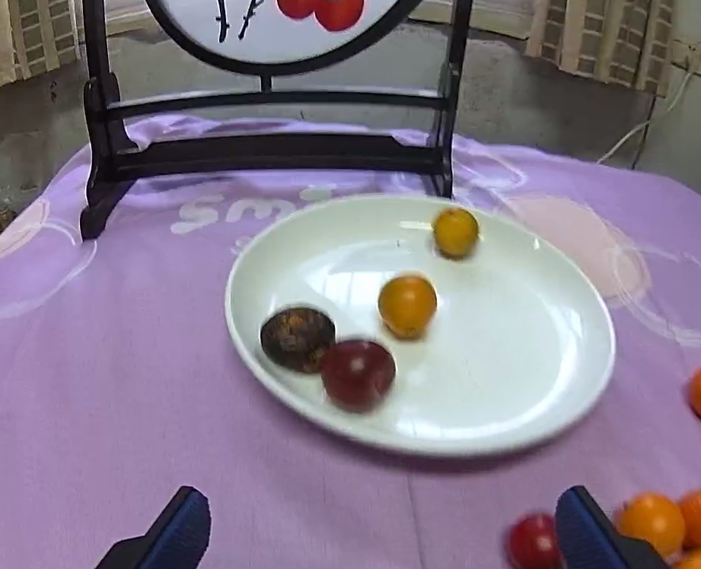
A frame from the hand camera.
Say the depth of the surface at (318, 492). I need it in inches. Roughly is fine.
8 in
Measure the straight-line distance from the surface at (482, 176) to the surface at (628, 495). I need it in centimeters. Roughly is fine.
39 cm
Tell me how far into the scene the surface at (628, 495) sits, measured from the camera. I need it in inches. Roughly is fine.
8 in
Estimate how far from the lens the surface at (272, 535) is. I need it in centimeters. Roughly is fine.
19 cm
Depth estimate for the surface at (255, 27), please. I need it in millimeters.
378 mm
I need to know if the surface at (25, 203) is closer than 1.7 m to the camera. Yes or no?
yes
